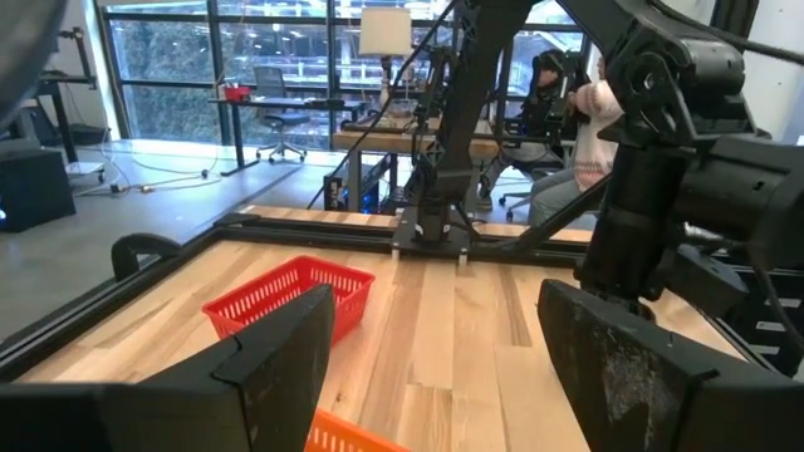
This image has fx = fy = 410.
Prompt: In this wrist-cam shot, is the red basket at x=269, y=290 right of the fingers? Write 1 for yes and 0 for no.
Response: 0

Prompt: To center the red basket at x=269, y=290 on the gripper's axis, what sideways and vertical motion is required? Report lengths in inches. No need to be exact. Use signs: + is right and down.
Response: [-7, 7]

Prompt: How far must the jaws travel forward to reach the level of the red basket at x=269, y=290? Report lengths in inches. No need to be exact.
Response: 13

